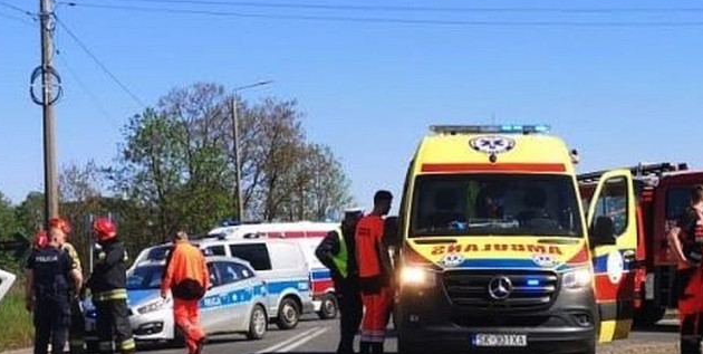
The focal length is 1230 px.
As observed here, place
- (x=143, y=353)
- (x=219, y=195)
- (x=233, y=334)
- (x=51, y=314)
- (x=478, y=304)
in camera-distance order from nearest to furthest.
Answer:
(x=478, y=304) < (x=51, y=314) < (x=143, y=353) < (x=233, y=334) < (x=219, y=195)

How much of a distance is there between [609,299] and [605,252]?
1.73ft

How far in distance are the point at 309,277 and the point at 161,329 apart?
27.8 feet

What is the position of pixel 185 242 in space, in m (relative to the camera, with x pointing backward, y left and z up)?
(-17.10, 2.30, -0.92)

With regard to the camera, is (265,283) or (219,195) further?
(219,195)

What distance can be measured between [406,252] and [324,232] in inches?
728

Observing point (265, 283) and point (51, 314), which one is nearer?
point (51, 314)

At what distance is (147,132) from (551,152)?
150ft

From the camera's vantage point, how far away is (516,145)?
14.0 metres

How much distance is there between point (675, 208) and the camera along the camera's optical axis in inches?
833

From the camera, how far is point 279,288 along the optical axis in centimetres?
2514

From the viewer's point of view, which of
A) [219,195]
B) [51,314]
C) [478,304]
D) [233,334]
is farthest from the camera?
[219,195]

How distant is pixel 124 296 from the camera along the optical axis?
16358 mm

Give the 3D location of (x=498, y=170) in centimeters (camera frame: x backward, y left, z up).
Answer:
(-1371, -163, 7)

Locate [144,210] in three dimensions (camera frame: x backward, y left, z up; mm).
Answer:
(-57700, 9688, -1572)

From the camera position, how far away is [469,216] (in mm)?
13528

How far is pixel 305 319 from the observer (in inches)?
1181

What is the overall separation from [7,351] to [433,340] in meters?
9.92

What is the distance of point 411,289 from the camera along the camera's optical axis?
12.8m

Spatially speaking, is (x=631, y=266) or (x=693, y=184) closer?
(x=631, y=266)

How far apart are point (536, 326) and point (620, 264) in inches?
81.6

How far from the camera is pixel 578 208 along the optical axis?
1345 centimetres

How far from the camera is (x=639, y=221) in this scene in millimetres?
21095
